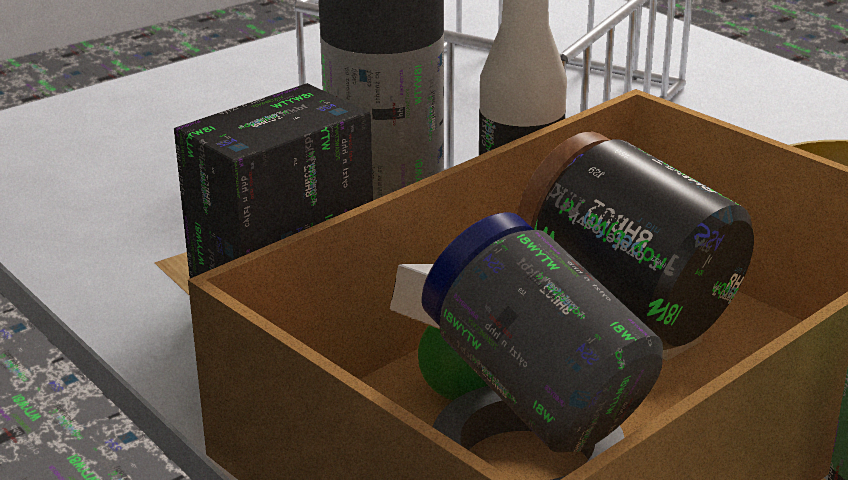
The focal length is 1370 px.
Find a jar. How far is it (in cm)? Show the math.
Location: (541, 331)
Edge pixels: (452, 241), (627, 416)
Size in pixels = √((627 − 452)² + (416 − 241)²) = 247 px
Physical size ≈ 12.2 cm
Depth = focal length × physical size / size in pixels = 1370 × 12.2 / 247 = 67.7 cm
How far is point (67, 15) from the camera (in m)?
3.754
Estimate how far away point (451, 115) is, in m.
1.079
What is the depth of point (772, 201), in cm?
90.6
